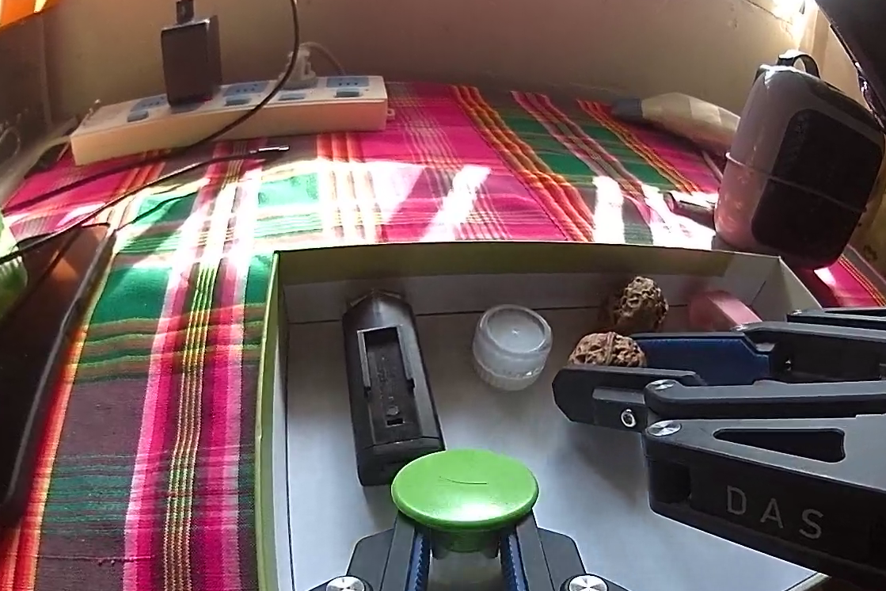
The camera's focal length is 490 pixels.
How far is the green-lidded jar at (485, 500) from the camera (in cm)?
10.7
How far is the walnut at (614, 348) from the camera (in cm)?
16.8
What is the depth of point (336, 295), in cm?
17.4
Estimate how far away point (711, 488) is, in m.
0.079
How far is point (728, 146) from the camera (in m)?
0.401
